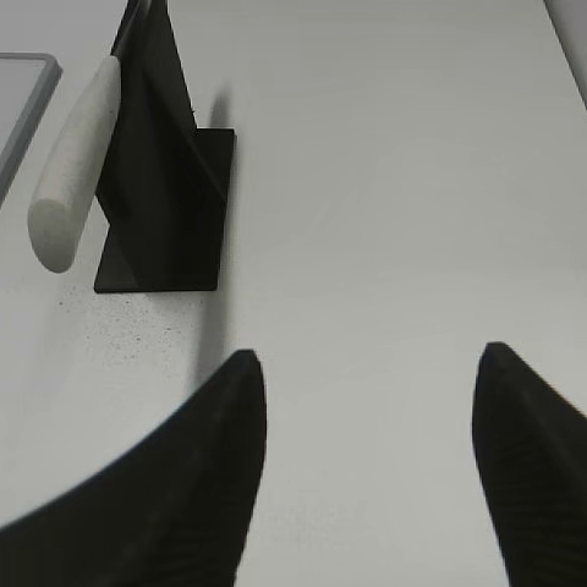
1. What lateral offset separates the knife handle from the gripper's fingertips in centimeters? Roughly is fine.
Centering the tool tip on the knife handle calls for a sideways translation of 13 centimeters to the left.
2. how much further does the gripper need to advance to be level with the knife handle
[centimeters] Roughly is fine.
The gripper's remaining advance to be level with the knife handle is 14 centimeters.
